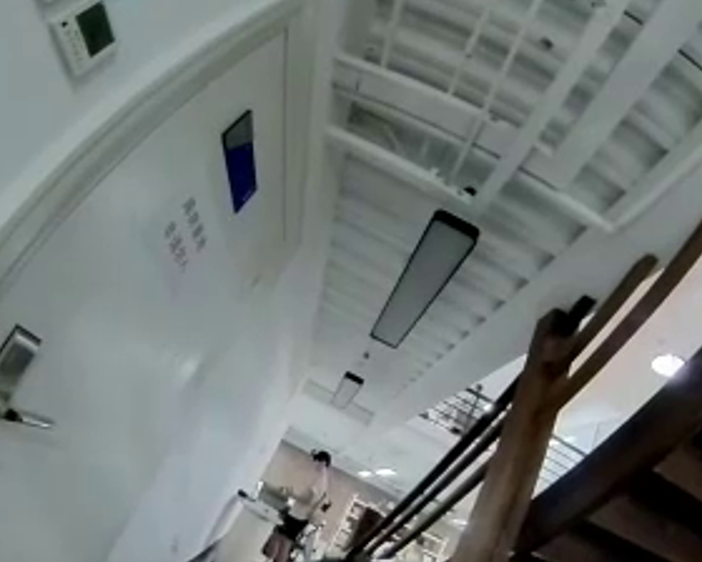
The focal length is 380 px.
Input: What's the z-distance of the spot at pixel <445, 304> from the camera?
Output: The camera is 96.5 inches from the spot at pixel <445, 304>.
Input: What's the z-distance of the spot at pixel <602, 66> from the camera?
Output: The camera is 41.0 inches from the spot at pixel <602, 66>.
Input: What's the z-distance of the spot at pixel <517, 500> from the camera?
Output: The camera is 46.5 inches from the spot at pixel <517, 500>.
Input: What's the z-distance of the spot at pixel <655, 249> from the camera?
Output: The camera is 46.6 inches from the spot at pixel <655, 249>.
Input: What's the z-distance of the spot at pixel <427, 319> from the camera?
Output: The camera is 105.4 inches from the spot at pixel <427, 319>.
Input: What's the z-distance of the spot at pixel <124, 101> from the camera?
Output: The camera is 21.3 inches from the spot at pixel <124, 101>.
